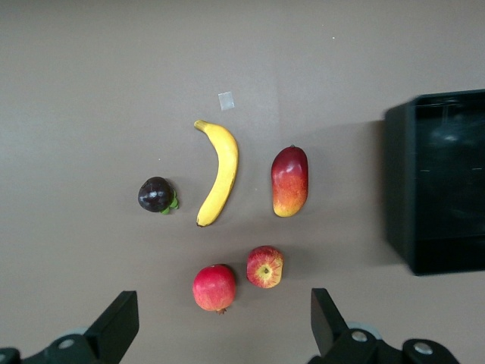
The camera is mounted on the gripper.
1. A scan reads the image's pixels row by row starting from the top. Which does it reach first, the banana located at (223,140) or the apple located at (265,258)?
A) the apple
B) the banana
B
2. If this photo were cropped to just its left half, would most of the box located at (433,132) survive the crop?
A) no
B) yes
A
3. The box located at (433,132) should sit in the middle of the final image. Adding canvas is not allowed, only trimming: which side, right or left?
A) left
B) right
A
